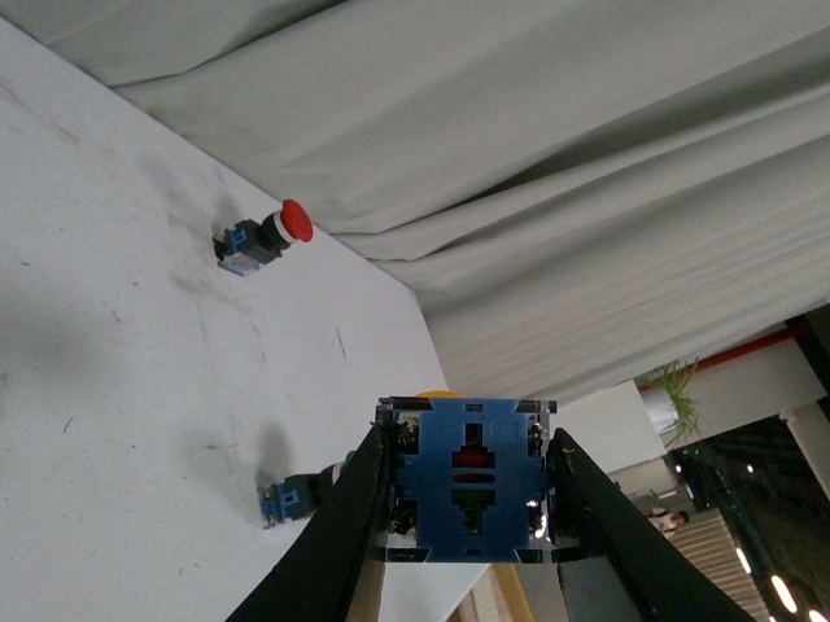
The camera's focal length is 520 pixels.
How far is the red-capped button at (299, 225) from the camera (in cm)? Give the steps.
Physical size ≈ 3.6 cm
Opposite edges: (283, 203), (309, 240)
Size in the image = √((309 − 283)² + (240 − 203)²) = 45 px
Distance from the camera = focal length × physical size / size in the image = 520 × 3.6 / 45 = 41.6 cm
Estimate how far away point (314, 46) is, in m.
0.366
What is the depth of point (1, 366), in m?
0.234
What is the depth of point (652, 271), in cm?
101.5
